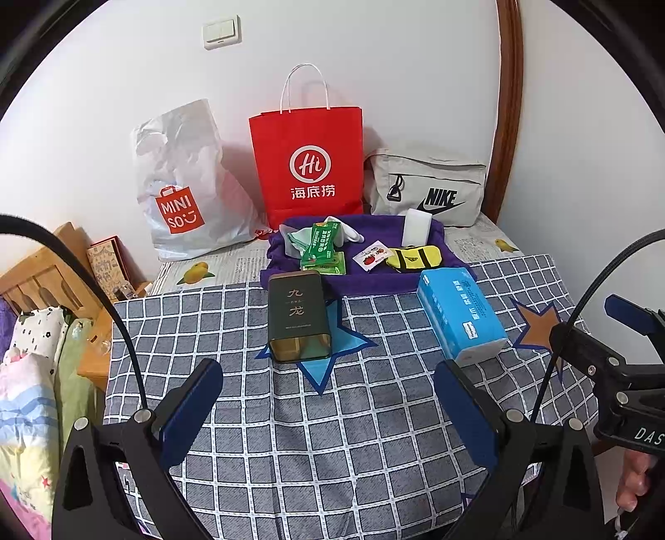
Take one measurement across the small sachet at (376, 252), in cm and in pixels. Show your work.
True size ~ 6.4 cm
Edges: (359, 265), (386, 246)
Size in the image = sqrt((386 - 359)**2 + (265 - 246)**2) = 33 px
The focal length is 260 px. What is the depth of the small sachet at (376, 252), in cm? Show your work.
Distance from the camera = focal length * true size / size in the image = 260 * 6.4 / 33 = 50.4 cm
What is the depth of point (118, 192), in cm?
52.8
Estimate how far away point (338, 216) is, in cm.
55.7
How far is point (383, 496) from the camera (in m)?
0.209
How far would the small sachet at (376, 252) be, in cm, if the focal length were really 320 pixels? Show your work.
Distance from the camera = focal length * true size / size in the image = 320 * 6.4 / 33 = 62.1 cm
